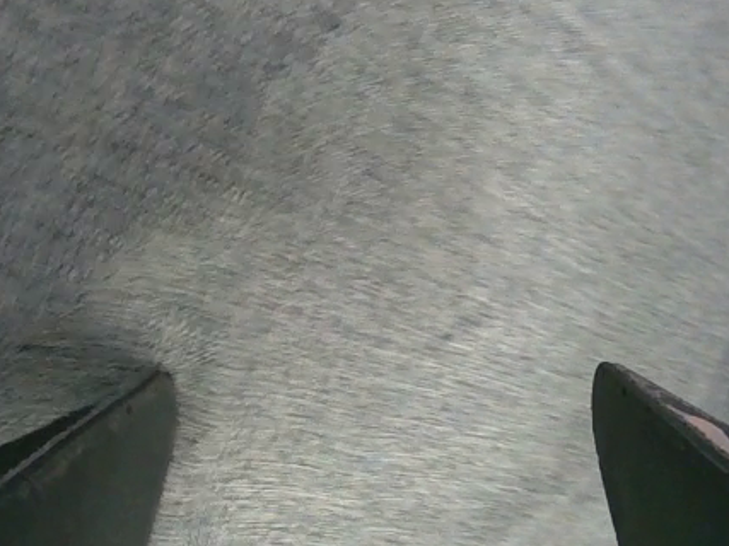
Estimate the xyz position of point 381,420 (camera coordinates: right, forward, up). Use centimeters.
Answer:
(0.5, 19.6, -3.9)

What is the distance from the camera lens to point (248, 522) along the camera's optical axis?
0.592 feet

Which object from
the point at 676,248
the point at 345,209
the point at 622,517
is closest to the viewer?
the point at 622,517

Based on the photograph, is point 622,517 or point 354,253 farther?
point 354,253

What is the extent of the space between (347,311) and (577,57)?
0.292ft

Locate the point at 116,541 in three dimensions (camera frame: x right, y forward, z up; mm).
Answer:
(-40, 120, -44)

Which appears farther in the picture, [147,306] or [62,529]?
[147,306]

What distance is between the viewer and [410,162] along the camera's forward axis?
17.0cm

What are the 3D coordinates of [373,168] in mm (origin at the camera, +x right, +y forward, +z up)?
(2, 164, 23)

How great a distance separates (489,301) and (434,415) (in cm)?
3.6

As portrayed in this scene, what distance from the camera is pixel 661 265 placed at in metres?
0.256

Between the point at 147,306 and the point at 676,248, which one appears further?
the point at 676,248

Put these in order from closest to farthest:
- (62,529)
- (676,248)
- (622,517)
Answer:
(62,529), (622,517), (676,248)

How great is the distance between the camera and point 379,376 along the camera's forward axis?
189 mm

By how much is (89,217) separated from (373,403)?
0.091 metres

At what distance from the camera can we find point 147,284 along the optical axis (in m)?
0.141

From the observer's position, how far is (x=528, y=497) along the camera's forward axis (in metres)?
0.259

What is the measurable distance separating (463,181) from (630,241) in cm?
8.4

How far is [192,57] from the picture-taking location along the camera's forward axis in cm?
13.1

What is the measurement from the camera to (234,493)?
174mm

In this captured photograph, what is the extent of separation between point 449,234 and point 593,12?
68 millimetres

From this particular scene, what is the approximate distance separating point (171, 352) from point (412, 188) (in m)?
0.066

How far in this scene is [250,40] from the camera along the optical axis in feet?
0.446
